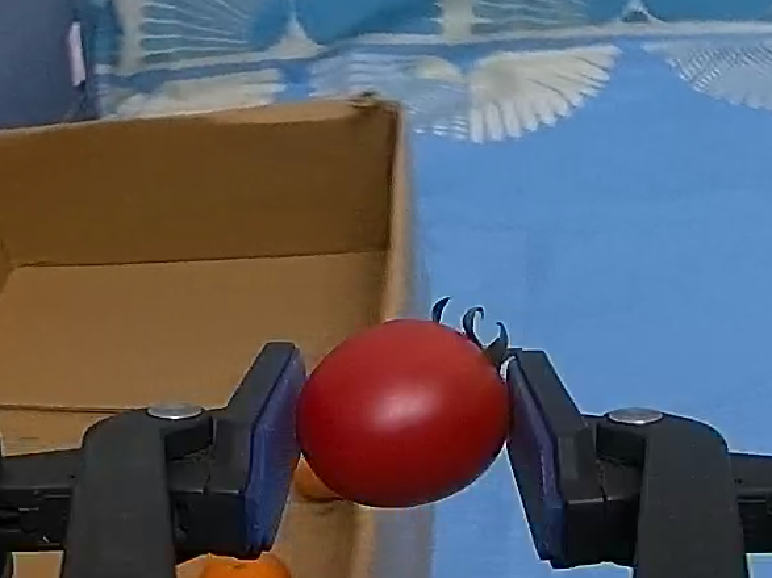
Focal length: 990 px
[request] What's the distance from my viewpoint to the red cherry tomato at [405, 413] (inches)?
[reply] 5.0 in
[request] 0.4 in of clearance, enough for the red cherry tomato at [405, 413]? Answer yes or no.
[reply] No
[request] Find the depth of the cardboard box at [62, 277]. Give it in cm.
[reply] 61.1 cm
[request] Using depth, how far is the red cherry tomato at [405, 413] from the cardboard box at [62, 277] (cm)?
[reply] 53.7 cm
